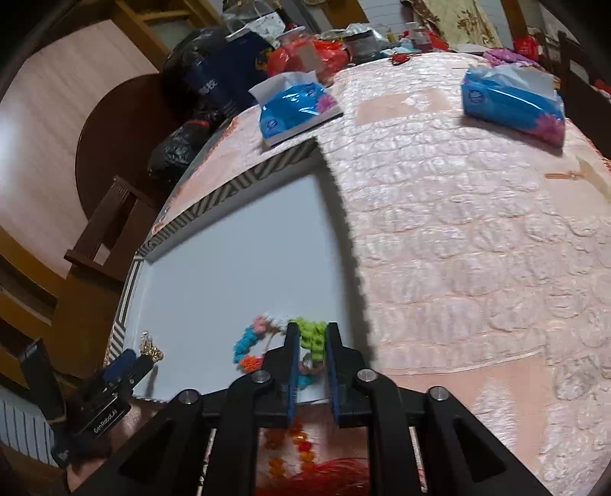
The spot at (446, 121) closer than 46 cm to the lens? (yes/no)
yes
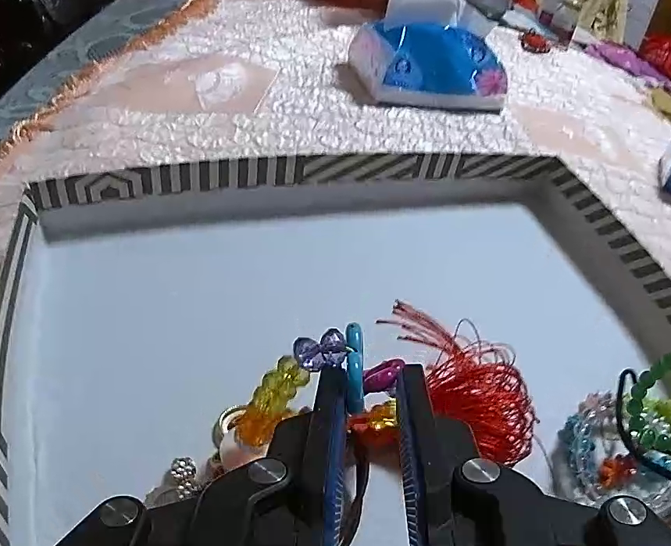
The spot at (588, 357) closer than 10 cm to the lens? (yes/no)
no
